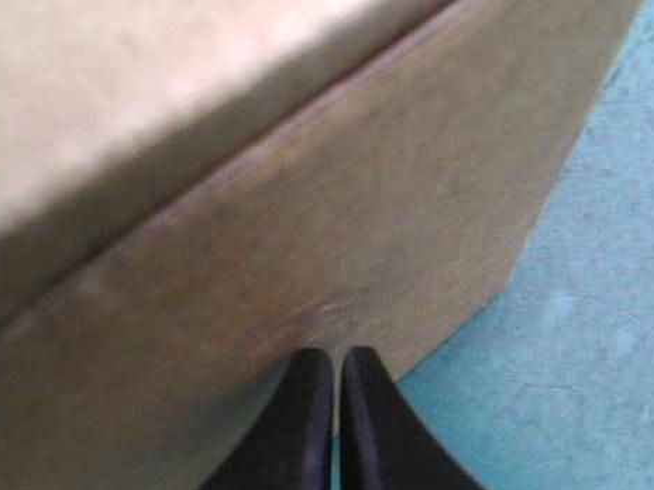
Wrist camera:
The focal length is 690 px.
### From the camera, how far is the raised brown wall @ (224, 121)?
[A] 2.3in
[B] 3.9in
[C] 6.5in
A

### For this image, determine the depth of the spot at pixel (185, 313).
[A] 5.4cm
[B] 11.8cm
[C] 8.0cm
C

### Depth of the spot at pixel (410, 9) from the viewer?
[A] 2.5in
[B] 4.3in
A

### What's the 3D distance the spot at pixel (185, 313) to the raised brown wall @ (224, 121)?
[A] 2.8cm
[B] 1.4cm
A

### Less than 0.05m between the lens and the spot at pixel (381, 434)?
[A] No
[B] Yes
A

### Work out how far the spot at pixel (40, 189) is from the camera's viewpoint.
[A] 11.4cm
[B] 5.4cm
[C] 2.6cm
B

